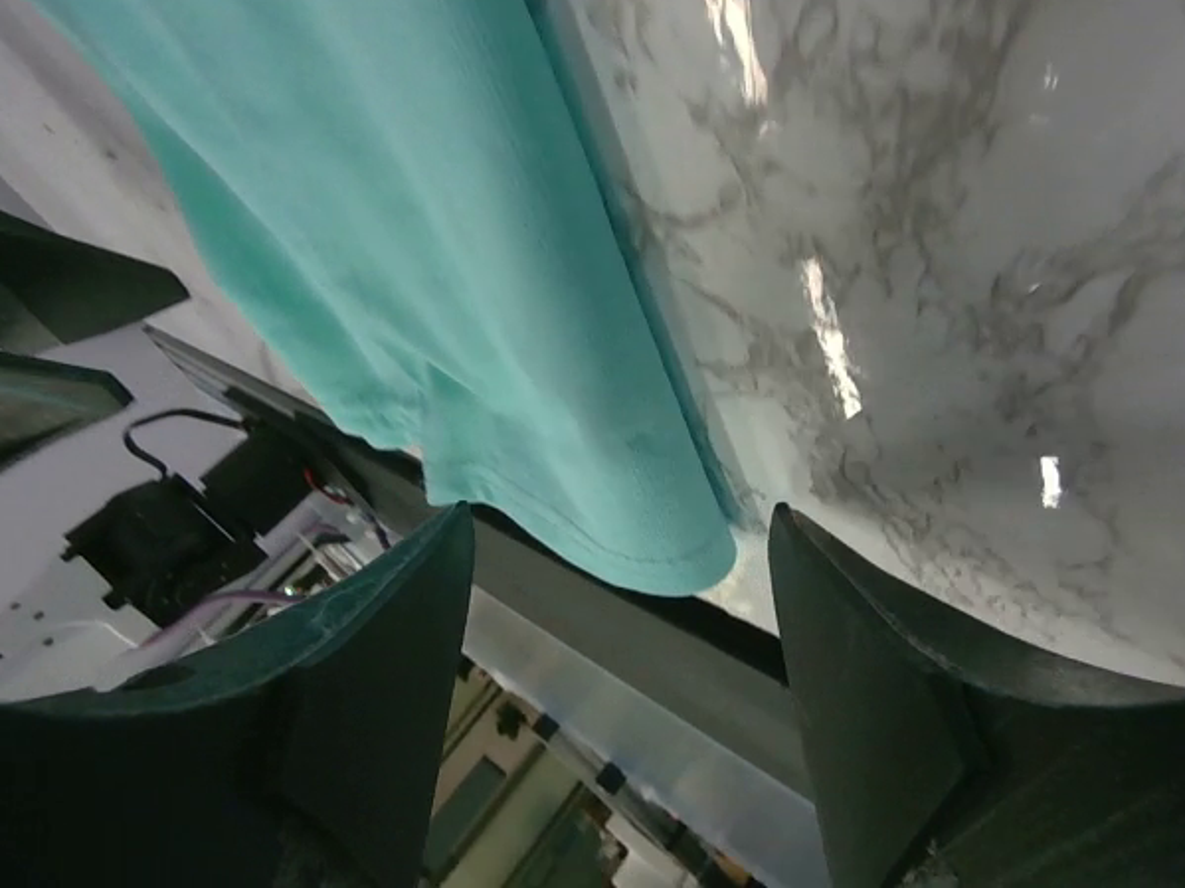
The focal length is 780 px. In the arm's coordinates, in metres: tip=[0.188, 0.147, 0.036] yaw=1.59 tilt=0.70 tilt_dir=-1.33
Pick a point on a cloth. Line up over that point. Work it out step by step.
Cloth: pixel (349, 111)
Spot straight below the gripper: (672, 462)
Error right in the picture: about -0.077 m
Error up in the picture: about 0.047 m
Picture right, in the arm's axes = (cos(yaw), sin(yaw)) = (cos(1.59), sin(1.59)) = (-0.019, 1.000)
Picture up, in the arm's axes = (-sin(yaw), cos(yaw)) = (-1.000, -0.019)
Move = error right * picture right + error up * picture up = -0.077 * (-0.019, 1.000) + 0.047 * (-1.000, -0.019) = (-0.046, -0.078) m
Goal = tip + move = (0.188, 0.147) + (-0.046, -0.078) = (0.142, 0.069) m
Distance to move = sqrt((-0.046)^2 + (-0.078)^2) = 0.091 m
Lined up before moving (within 0.02 m)? 0.091 >= 0.02, so no
